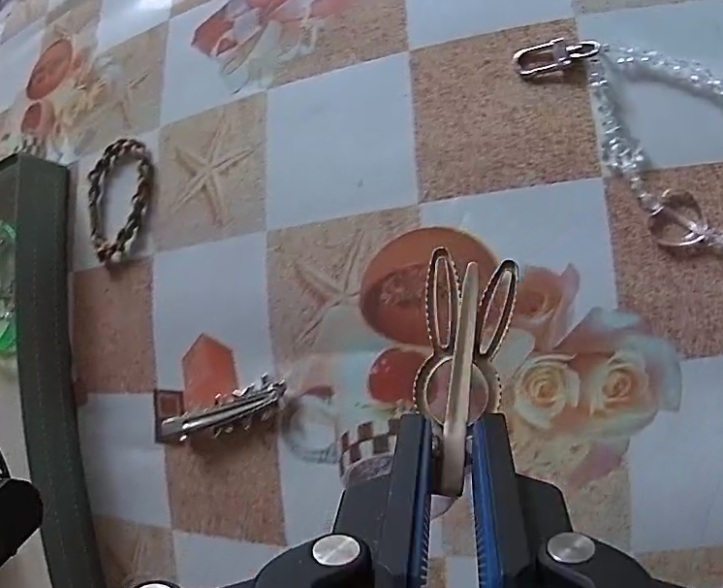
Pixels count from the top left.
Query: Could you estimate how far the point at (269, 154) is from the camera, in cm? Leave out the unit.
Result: 24.7
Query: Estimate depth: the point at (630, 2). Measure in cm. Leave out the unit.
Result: 18.6
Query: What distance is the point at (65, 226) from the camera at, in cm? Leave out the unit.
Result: 30.5
